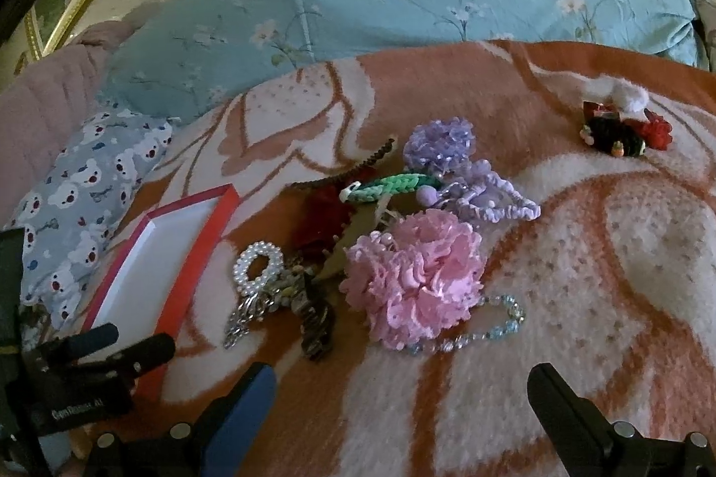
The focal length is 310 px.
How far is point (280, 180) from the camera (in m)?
0.375
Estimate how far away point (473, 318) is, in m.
0.180
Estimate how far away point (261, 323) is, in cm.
25.2
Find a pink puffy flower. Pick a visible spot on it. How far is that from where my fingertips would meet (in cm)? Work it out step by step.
Where the fingertips would meet: at (402, 363), depth ≈ 12.9 cm
Pink puffy flower: at (412, 277), depth ≈ 16.5 cm
Forward = object depth − fingertip depth = 16.5 − 12.9 = 3.6 cm
Right of the fingertips ≈ 0.6 cm
Down from the fingertips ≈ -3.7 cm
Total distance = √(forward² + right² + down²) = √(3.6² + 0.6² + (-3.7)²) = 5.2 cm
